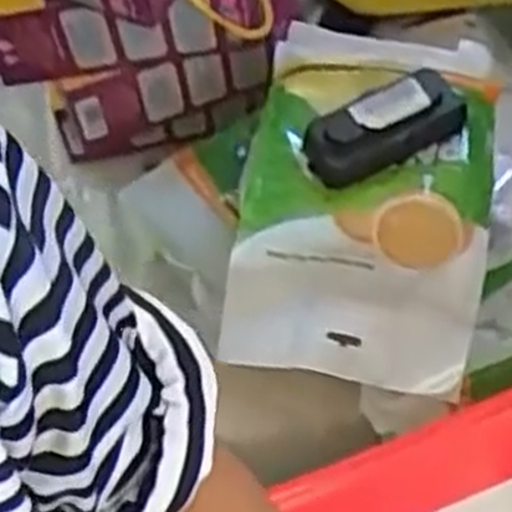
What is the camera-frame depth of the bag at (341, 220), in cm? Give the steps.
Edges: (388, 41), (341, 381)
Physical size across the line of sight ≈ 23.2 cm
Apparent size = √((388 - 341)² + (381 - 41)²) = 343 px
Focal length ≈ 990 px
Distance = focal length · physical size / apparent size = 990 · 23.2 / 343 = 67.0 cm
